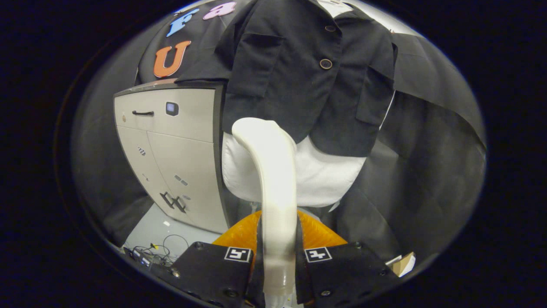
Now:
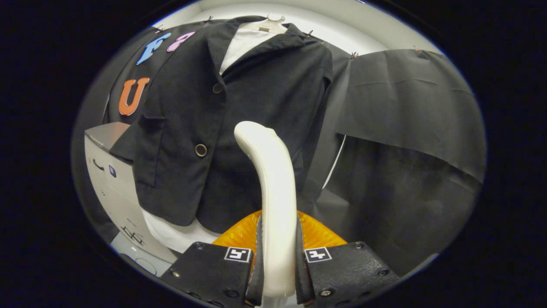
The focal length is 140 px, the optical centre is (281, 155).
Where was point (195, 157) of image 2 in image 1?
[323, 70]
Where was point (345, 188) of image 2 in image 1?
[394, 140]
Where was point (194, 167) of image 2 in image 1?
[322, 78]
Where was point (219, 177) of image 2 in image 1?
[343, 91]
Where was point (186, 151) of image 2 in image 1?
[313, 64]
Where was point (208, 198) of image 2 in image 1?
[330, 111]
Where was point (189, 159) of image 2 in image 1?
[318, 71]
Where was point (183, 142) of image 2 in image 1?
[309, 57]
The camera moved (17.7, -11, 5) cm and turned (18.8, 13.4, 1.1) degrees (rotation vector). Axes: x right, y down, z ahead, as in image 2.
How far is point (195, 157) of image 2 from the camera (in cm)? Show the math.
Match in image 1: (323, 70)
Lens distortion: too large to triangulate
Depth by eye ≈ 21.9 cm
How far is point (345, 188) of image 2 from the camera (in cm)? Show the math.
Match in image 1: (394, 140)
Lens distortion: too large to triangulate
Depth by eye ≈ 78.2 cm
